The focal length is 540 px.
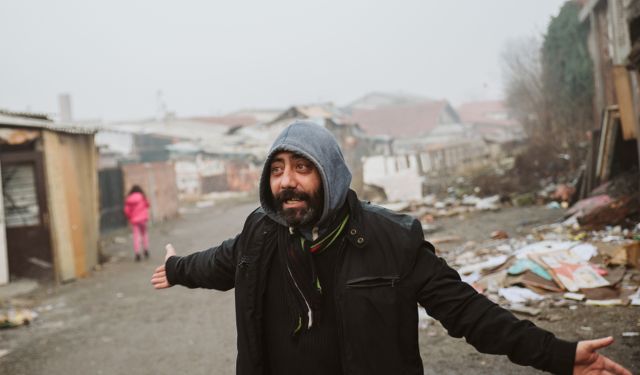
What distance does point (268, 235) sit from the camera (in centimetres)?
224

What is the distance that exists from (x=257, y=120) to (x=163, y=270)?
54908 mm

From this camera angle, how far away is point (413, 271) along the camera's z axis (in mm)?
2036

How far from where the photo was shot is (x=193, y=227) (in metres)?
15.6

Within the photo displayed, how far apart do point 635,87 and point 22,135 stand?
9.46m

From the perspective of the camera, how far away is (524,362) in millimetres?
1849

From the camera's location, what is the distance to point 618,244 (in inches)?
255

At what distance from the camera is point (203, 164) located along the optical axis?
2726cm

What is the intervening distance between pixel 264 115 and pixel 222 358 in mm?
57403

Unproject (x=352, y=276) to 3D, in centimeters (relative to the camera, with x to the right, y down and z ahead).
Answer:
(12, 33, 202)

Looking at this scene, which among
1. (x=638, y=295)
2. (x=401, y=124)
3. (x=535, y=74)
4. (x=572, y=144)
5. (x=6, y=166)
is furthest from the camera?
(x=401, y=124)

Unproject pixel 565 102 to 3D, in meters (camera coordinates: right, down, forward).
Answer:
(7.93, -2.74, 17.59)

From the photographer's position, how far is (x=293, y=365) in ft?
6.97

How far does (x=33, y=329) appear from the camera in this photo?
6371 millimetres

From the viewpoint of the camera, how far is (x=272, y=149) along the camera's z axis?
2.12 metres

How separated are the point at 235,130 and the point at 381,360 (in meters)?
35.6

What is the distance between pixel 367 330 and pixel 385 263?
0.84 feet

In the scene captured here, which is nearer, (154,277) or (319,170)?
(319,170)

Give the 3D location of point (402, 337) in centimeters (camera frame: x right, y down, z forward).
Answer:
(31, 56, 202)

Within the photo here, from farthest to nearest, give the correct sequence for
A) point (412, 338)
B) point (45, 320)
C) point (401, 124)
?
point (401, 124) → point (45, 320) → point (412, 338)

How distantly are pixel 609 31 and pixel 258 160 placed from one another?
18637mm

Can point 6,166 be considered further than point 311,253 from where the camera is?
Yes

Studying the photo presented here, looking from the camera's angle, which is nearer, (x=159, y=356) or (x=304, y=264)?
(x=304, y=264)
